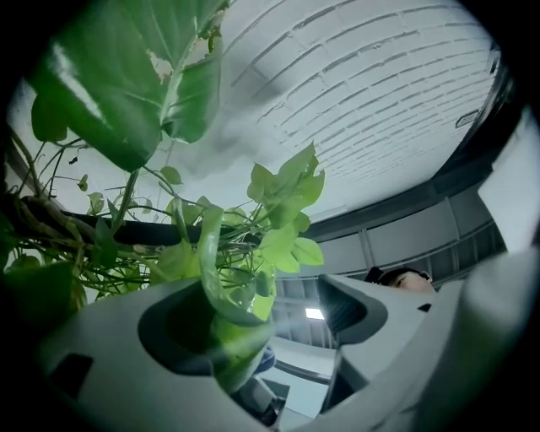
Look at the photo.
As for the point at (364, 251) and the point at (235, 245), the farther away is the point at (364, 251).
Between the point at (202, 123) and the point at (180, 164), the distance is 442 mm.
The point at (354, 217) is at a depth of 2013 mm.
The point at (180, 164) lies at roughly 444 mm from the camera.
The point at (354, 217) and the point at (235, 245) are 2297 mm apart.
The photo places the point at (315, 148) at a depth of 512 mm.
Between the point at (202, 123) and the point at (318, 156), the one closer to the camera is the point at (202, 123).
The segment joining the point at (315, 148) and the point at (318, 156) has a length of 67 mm.
